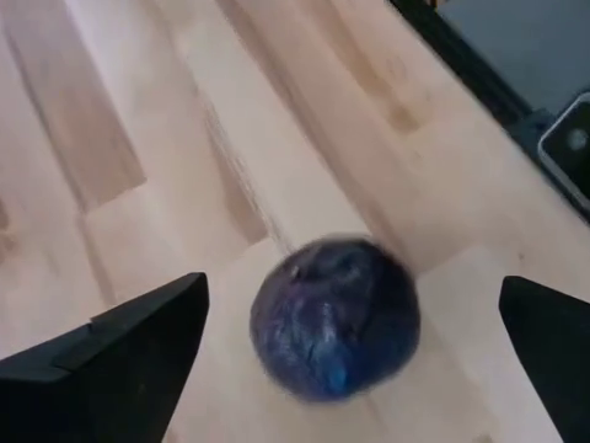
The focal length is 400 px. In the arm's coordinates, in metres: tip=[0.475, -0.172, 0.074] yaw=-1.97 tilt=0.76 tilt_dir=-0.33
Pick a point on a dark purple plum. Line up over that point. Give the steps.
Dark purple plum: at (334, 321)
Going straight down, the gripper lands at: (363, 311)
Offset right in the picture ≈ -0.009 m
Offset up in the picture ≈ -0.002 m
Picture right, in the arm's axes = (cos(yaw), sin(yaw)) = (cos(-1.97), sin(-1.97)) = (-0.389, -0.921)
Picture up, in the arm's axes = (-sin(yaw), cos(yaw)) = (0.921, -0.389)
Move = offset right × picture right + offset up × picture up = -0.009 × (-0.389, -0.921) + (-0.002) × (0.921, -0.389) = (0.002, 0.009) m
New position = tip + move = (0.475, -0.172) + (0.002, 0.009) = (0.477, -0.163) m
Distance to move = √(0.002² + 0.009²) = 0.009 m
Lined up before moving (within 0.02 m)? 0.009 < 0.02, so yes
